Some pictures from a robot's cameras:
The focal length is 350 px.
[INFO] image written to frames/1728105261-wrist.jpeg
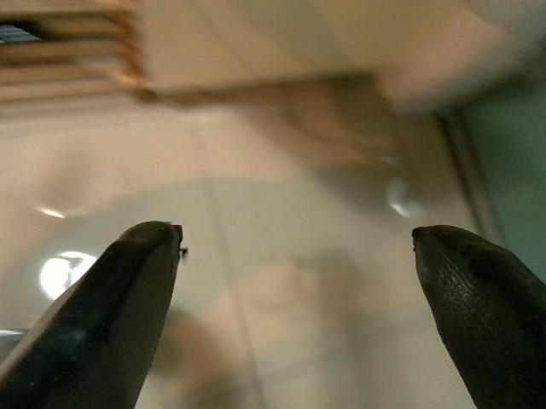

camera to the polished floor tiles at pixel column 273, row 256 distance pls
78.5 cm
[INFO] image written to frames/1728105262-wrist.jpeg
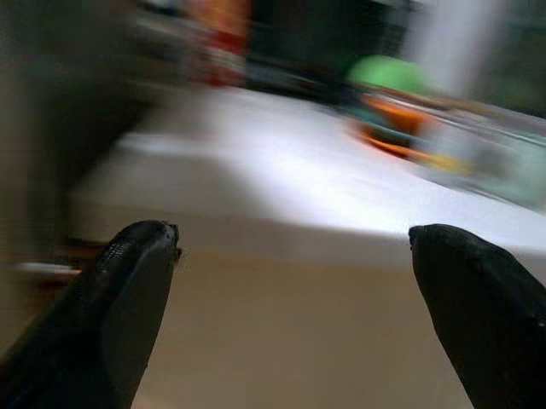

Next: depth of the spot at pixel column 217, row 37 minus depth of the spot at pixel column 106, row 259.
78.1 cm
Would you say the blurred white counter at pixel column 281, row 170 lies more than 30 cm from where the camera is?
yes
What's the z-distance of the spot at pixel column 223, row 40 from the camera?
85.6 cm
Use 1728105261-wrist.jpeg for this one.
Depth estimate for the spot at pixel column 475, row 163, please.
92.8 cm
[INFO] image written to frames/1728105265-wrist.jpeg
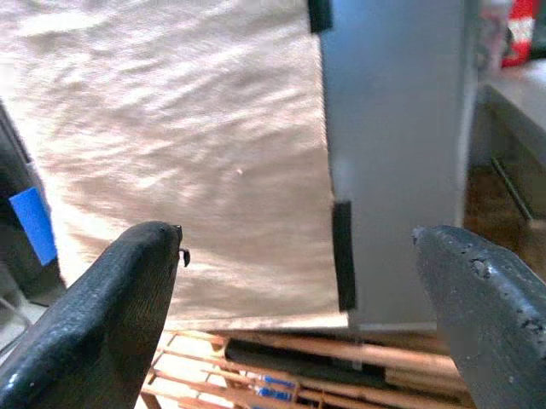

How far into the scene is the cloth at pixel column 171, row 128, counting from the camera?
27.7 cm
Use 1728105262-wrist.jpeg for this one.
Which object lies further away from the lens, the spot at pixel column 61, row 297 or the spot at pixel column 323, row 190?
the spot at pixel column 323, row 190
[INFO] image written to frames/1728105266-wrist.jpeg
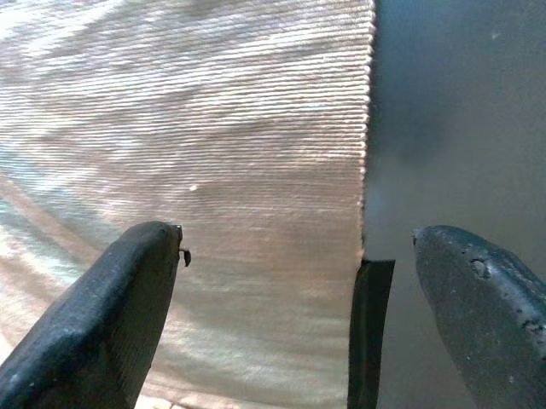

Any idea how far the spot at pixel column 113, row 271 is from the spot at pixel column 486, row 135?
12.3 cm
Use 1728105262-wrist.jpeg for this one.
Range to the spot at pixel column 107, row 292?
6.3 cm
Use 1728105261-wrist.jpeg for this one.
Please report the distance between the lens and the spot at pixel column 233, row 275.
74.9 cm
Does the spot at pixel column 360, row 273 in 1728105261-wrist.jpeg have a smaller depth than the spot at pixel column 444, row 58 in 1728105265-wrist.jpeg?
no
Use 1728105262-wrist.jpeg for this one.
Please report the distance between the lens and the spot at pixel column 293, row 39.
99.1 cm
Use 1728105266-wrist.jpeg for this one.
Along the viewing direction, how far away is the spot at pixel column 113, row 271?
6.7 cm
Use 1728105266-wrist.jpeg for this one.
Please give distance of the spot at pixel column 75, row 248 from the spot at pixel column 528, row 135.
21.8 cm
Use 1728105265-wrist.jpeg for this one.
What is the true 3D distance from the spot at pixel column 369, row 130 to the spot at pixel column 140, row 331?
21.5 cm
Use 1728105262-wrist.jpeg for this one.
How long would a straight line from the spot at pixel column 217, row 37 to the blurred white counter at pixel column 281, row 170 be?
62.8 cm
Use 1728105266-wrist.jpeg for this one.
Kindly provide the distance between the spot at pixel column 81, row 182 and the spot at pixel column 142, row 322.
11.8 cm
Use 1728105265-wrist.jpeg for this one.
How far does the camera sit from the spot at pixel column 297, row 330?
36.0 cm
